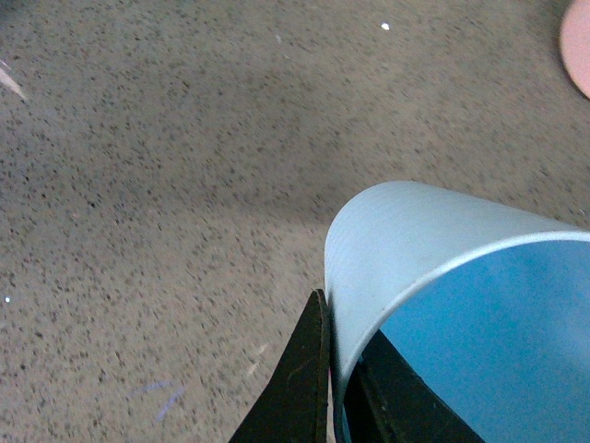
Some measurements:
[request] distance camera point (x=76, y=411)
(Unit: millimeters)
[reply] The depth is 192 millimeters.
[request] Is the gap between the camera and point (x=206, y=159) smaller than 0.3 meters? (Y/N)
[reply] Y
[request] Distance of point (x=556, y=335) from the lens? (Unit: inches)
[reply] I'd say 4.5 inches.
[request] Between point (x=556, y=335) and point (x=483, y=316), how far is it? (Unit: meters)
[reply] roughly 0.023 meters
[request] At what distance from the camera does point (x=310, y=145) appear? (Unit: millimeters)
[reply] The depth is 230 millimeters.
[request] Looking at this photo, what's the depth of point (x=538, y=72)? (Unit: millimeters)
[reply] About 264 millimeters.
